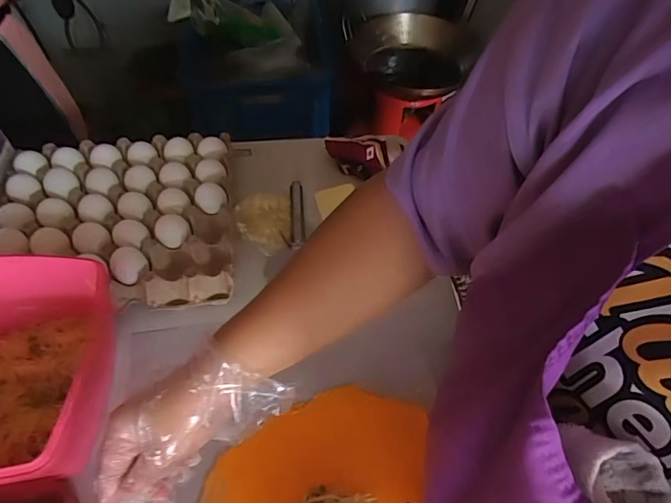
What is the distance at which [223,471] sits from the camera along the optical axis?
1.537 ft

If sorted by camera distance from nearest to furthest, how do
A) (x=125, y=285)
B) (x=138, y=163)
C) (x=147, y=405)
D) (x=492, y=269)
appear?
(x=492, y=269) → (x=147, y=405) → (x=125, y=285) → (x=138, y=163)

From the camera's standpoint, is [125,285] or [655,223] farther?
[125,285]

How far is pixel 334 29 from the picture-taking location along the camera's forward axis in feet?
4.28

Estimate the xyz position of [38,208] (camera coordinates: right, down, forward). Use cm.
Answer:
(-36.5, -5.2, 60.4)

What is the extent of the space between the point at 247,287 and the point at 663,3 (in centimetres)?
50.6

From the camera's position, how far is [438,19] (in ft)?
4.15

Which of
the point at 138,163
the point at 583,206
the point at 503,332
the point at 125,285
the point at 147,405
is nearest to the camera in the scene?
the point at 583,206

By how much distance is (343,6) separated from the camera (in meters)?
1.26

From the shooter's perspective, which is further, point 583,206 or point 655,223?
point 583,206

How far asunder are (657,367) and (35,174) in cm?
72.9

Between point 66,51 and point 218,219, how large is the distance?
1.22 meters

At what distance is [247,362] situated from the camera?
0.34 metres

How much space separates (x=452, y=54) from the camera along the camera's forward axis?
4.209 ft

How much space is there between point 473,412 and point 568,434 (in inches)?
2.08

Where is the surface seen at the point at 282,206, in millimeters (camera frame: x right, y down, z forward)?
(-75, -64, 685)

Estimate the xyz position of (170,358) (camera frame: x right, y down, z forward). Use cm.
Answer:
(-19.6, 12.8, 56.6)

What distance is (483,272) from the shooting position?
24.8cm

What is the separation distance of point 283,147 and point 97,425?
47.9 centimetres

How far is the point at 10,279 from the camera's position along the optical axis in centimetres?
50.0

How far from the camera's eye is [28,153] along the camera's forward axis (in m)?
0.66

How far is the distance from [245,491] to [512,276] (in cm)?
37.4

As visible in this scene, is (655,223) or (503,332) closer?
(655,223)
